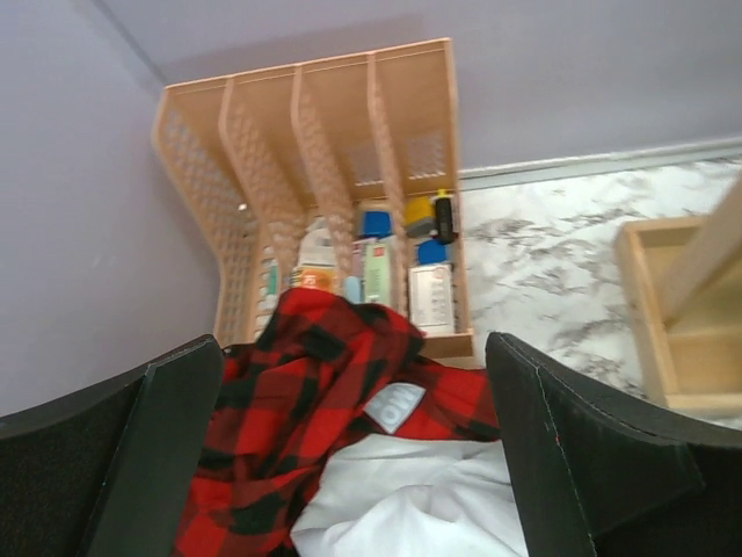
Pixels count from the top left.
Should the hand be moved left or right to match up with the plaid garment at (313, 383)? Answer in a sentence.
For the plaid garment at (313, 383), it's left.

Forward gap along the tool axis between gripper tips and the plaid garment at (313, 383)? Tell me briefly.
About 4.1 inches, forward only.

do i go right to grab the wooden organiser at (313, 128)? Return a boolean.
false

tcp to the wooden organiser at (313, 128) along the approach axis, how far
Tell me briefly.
The wooden organiser at (313, 128): 15.6 inches.

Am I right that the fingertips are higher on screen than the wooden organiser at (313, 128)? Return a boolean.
False.

